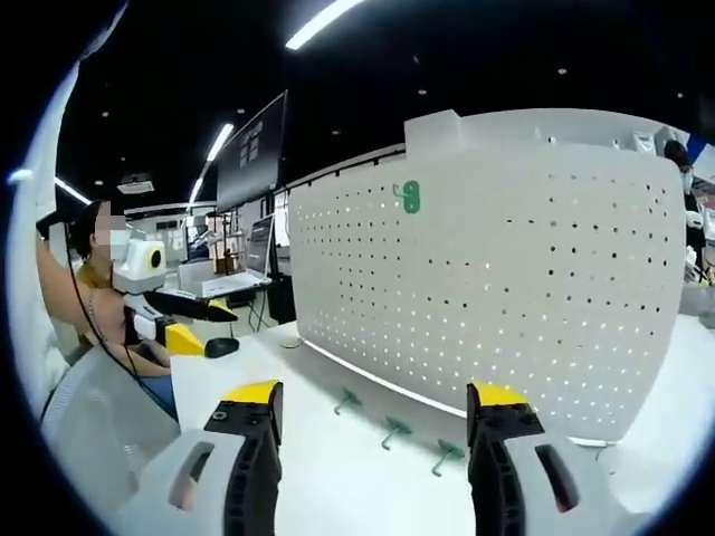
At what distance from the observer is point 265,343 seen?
55.7 centimetres

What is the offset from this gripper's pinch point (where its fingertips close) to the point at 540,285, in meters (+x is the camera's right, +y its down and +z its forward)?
(0.173, -0.044, 0.083)

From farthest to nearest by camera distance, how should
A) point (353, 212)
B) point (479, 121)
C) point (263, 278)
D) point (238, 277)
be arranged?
1. point (479, 121)
2. point (238, 277)
3. point (263, 278)
4. point (353, 212)

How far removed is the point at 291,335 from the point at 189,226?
5150 millimetres

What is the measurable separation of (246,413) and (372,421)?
0.30 metres

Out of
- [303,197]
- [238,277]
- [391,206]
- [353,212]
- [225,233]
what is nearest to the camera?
[391,206]

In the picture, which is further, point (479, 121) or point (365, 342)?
point (479, 121)

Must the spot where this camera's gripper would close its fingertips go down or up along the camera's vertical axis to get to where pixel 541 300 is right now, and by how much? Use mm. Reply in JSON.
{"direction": "up", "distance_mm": 26}

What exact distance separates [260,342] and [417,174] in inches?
21.49

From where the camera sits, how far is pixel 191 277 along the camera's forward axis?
10.200 ft

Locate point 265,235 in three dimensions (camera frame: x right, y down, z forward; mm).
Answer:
(-410, -153, 842)

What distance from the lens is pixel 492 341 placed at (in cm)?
25.8

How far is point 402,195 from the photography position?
12.37 inches

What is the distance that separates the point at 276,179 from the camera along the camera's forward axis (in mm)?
619

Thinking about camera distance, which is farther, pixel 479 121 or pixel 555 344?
pixel 479 121

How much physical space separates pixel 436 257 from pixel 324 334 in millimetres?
318

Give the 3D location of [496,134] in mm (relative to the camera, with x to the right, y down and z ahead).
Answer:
(1475, -1651, 2137)

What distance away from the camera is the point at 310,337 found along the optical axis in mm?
548

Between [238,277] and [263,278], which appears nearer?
[263,278]

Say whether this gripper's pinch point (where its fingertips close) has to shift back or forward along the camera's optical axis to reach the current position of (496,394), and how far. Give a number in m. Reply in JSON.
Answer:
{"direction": "back", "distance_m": 0.046}

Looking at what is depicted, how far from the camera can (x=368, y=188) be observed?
354 mm

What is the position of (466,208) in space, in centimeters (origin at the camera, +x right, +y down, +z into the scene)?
(11.3, -7.9, 25.7)

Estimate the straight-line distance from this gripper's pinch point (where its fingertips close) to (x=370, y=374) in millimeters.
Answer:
321

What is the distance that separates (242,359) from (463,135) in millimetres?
3089

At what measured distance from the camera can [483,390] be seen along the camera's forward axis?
0.09 m

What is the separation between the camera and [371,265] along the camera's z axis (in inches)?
14.72

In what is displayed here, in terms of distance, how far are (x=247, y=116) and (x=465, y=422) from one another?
11.790ft
